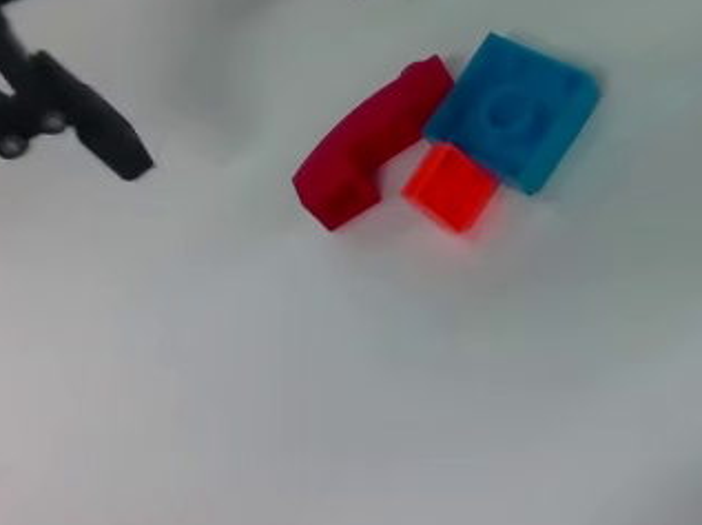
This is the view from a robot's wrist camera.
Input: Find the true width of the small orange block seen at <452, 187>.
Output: About 1.9 cm.
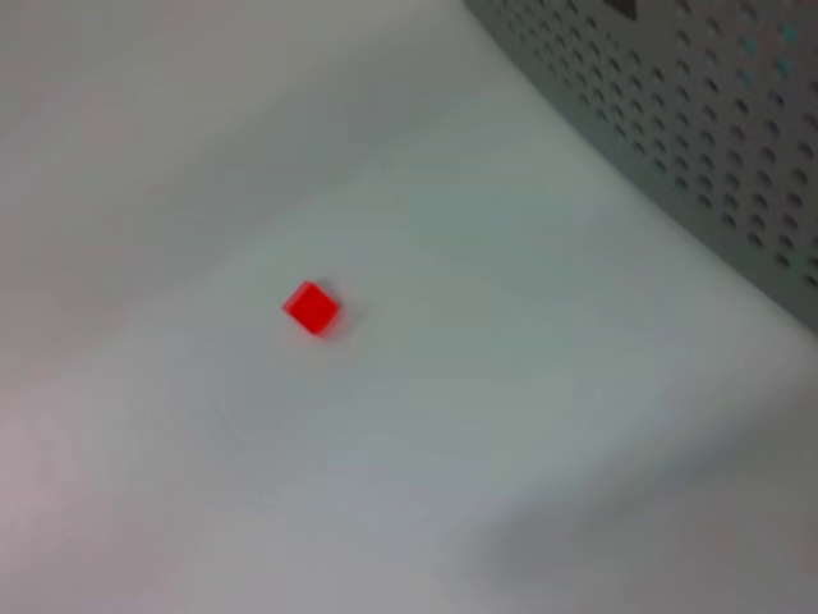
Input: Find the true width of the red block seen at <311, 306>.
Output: About 1.9 cm.
